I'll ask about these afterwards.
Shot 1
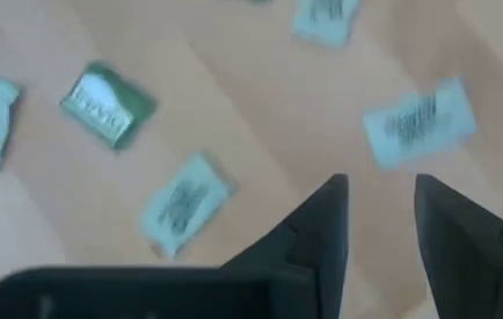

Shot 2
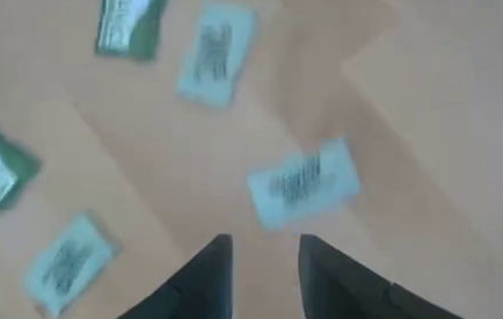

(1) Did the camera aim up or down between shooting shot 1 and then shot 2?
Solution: Up.
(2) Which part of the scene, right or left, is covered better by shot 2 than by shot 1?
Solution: Right.
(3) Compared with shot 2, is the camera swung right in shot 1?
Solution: No.
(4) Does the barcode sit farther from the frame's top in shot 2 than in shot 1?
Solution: Yes.
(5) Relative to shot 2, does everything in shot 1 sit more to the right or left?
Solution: Right.
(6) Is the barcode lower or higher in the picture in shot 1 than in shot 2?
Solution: Higher.
